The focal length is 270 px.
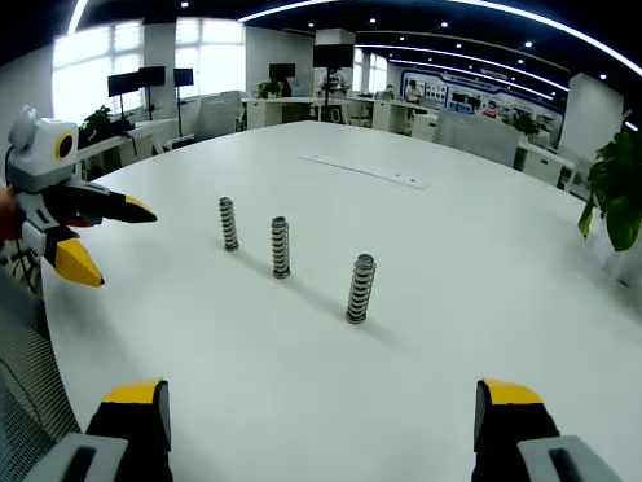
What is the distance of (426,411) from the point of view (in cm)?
14.2

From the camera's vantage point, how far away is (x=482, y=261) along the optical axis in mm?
292

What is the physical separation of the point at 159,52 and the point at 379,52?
18.812 feet

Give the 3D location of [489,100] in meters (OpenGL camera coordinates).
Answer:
(4.476, 3.841, -5.510)

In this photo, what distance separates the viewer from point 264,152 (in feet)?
2.225

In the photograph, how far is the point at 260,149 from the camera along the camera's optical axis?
27.80 inches

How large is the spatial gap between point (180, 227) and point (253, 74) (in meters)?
5.680

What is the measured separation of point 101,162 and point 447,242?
409.7 cm

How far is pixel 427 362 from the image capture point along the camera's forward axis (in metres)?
0.177

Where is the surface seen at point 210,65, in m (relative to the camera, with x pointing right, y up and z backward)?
(-2.088, 3.357, -4.047)

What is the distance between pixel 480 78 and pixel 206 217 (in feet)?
26.410

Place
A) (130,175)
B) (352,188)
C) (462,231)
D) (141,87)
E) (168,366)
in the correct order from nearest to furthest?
(168,366)
(462,231)
(352,188)
(130,175)
(141,87)

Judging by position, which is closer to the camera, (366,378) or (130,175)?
(366,378)

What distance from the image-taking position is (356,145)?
2.544 feet

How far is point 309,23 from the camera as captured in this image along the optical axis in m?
4.333

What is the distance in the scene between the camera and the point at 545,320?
0.203 meters

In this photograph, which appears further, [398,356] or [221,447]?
[398,356]

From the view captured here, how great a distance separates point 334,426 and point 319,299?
4.49 inches

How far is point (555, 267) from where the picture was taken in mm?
285

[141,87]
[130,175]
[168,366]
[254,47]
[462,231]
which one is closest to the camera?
[168,366]

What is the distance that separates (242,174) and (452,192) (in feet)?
1.380

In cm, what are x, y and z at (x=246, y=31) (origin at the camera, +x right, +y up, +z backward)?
(-150.9, 427.9, -414.9)
